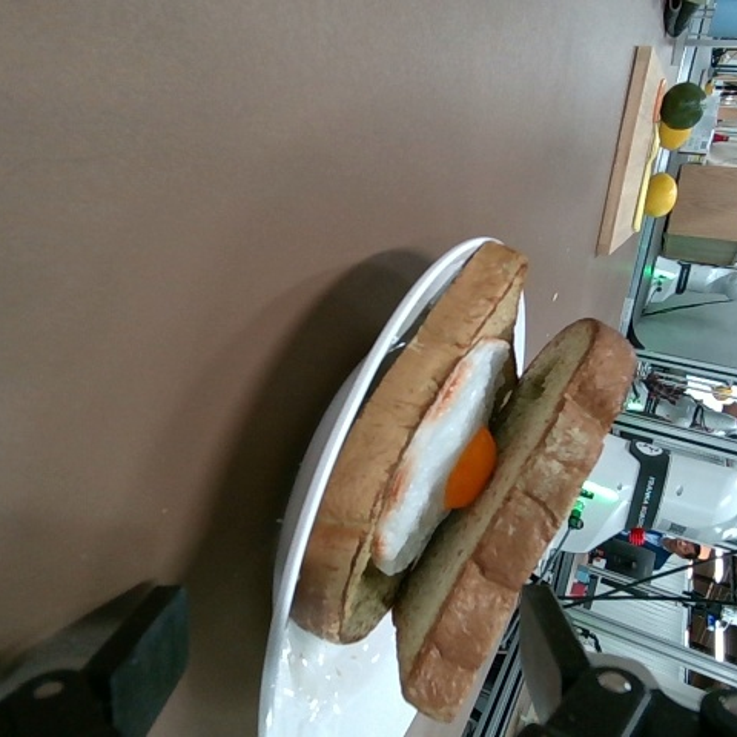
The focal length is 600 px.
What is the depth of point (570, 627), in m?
0.126
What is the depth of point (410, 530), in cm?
19.6
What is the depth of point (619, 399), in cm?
19.2
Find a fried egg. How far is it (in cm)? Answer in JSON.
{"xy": [449, 459], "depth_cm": 19.8}
